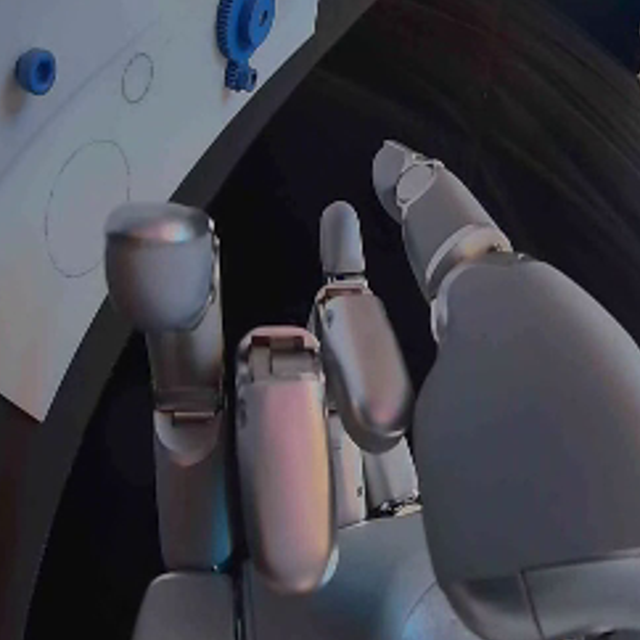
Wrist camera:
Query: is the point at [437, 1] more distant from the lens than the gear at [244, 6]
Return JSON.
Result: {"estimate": true}
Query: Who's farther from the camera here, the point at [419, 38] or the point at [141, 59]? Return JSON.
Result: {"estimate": "point at [419, 38]"}
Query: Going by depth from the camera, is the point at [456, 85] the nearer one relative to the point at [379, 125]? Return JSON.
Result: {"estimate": false}
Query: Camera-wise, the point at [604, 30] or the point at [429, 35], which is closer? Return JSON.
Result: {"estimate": "point at [429, 35]"}
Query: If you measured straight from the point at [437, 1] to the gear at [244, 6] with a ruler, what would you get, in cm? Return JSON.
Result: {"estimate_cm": 155.7}
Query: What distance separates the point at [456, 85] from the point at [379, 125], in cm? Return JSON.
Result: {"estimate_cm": 39.7}
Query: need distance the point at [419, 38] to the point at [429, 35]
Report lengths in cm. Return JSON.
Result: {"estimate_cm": 6.6}
